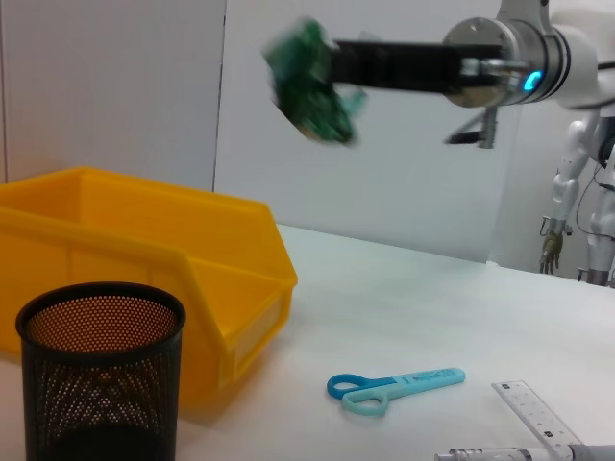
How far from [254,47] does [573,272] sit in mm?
1932

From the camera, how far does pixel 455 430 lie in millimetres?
418

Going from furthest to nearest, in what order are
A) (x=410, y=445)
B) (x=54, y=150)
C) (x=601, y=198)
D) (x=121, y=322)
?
(x=601, y=198), (x=54, y=150), (x=410, y=445), (x=121, y=322)

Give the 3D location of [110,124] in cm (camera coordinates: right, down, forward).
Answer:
(-18.6, -10.6, 57.5)

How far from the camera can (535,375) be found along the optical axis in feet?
1.670

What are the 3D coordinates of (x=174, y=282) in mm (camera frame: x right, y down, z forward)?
(-80, 32, 370)

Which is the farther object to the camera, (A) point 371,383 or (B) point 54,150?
(B) point 54,150

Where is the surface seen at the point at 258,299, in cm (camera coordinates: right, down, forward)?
(-3.6, 5.6, 49.1)

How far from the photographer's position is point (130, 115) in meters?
0.606

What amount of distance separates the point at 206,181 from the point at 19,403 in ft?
1.549

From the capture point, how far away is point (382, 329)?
0.557 metres

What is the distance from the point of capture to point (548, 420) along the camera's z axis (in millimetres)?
415

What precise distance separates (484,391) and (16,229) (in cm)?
37.0

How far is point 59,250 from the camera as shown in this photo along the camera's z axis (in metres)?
0.393

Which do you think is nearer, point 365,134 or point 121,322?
point 121,322

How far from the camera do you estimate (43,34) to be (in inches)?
18.42

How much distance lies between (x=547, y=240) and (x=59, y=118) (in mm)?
2137

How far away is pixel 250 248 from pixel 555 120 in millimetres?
2055

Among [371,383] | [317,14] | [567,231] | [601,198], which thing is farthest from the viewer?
[567,231]

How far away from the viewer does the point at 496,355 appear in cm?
53.4

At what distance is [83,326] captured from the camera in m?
0.340

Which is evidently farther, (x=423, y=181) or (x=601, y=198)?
(x=601, y=198)

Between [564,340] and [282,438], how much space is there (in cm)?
33.6
